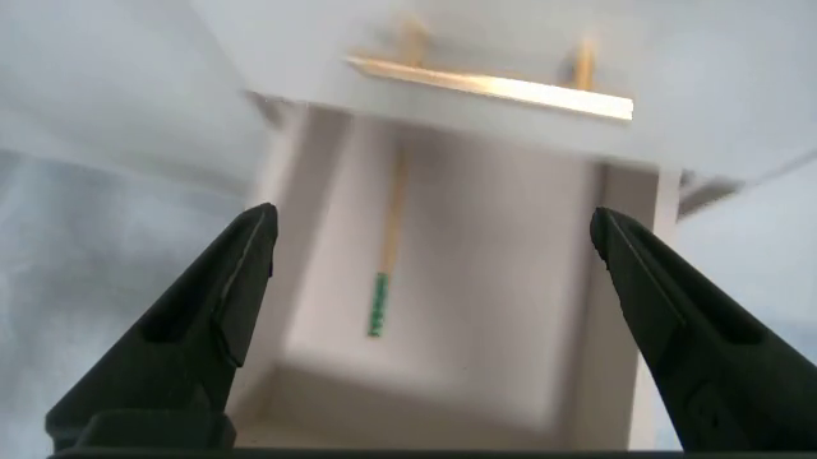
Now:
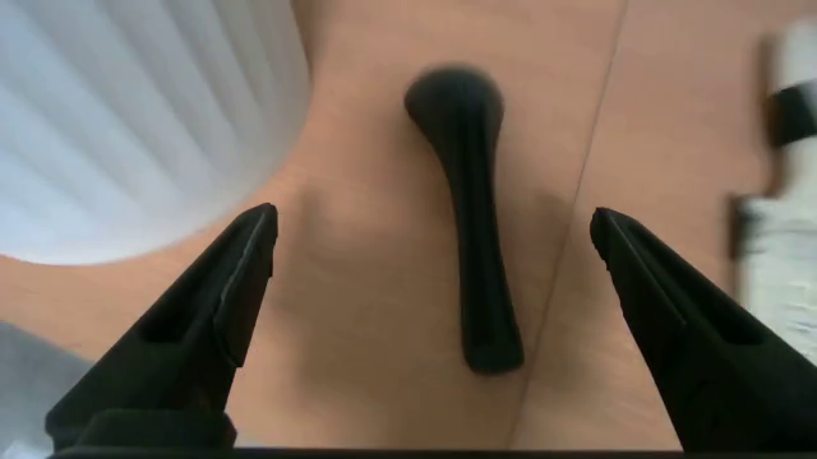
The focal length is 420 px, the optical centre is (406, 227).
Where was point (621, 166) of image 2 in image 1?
out of view
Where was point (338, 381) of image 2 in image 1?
out of view
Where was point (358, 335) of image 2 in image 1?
out of view
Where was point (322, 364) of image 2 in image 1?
out of view
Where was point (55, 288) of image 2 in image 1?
out of view
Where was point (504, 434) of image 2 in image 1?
out of view
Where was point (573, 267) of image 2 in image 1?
out of view
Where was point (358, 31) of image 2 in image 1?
out of view
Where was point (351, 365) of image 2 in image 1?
out of view
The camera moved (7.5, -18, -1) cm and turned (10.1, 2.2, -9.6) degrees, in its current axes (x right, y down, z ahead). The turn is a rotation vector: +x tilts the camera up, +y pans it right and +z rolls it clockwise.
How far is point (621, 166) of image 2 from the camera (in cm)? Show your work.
Same point in image 1: out of view, so can't triangulate
Estimated depth ~ 22.6 cm
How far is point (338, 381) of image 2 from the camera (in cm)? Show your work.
Same point in image 1: out of view, so can't triangulate
Estimated depth ~ 16.8 cm
